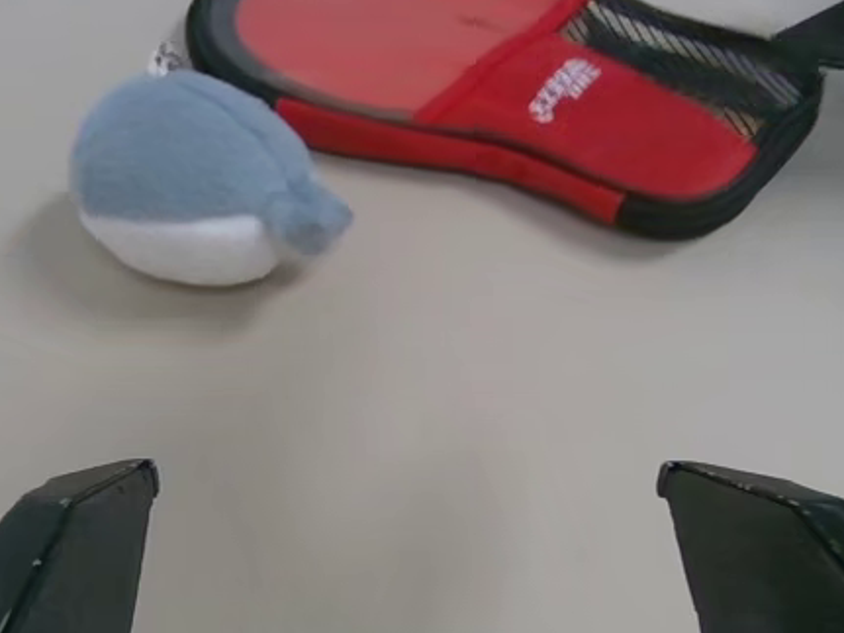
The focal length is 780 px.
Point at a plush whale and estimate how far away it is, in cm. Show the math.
Location: (194, 183)
Edge pixels: (105, 96), (276, 266)
Apparent span = √((276 - 105)² + (266 - 96)²) = 241 px
Real span ≈ 7.4 cm
Distance from the camera = focal length · real span / apparent span = 780 · 7.4 / 241 = 24.0 cm
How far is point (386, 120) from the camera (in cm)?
29.5
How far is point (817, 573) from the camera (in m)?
0.071
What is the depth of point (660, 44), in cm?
32.8
